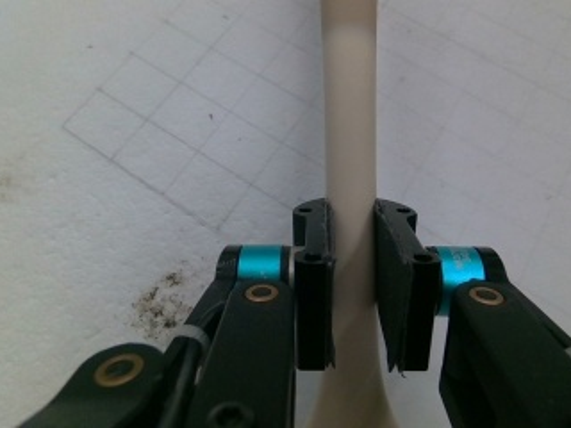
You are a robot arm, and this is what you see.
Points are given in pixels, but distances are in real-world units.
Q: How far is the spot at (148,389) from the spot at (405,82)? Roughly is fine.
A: Approximately 0.14 m.
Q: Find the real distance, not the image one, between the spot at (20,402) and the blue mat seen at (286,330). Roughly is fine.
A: There isn't a blue mat in this view.
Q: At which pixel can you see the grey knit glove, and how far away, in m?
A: I can't tell, because I don't see any grey knit glove.
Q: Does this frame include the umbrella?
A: Nope
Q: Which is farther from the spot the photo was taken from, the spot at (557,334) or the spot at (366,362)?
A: That would be the spot at (366,362).
